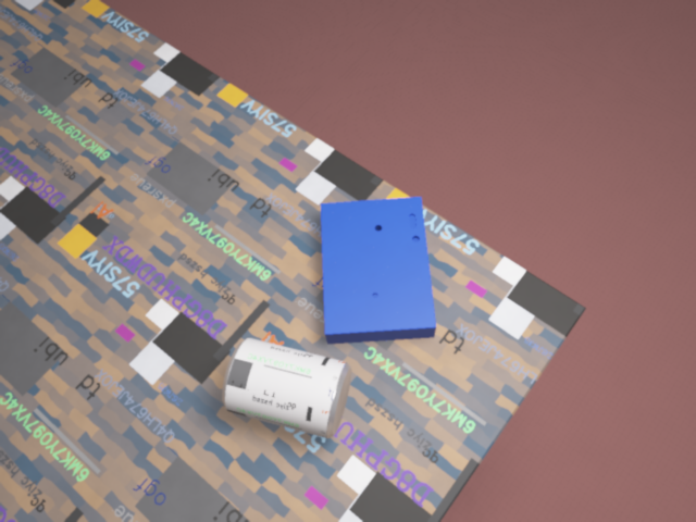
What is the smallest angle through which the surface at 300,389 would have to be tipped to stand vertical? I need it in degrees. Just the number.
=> 79
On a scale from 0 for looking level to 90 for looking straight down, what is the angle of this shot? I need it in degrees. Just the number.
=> 64
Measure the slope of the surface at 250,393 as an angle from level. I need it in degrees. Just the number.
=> 34
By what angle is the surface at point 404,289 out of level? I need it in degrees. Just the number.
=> 0
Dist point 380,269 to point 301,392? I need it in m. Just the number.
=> 0.16
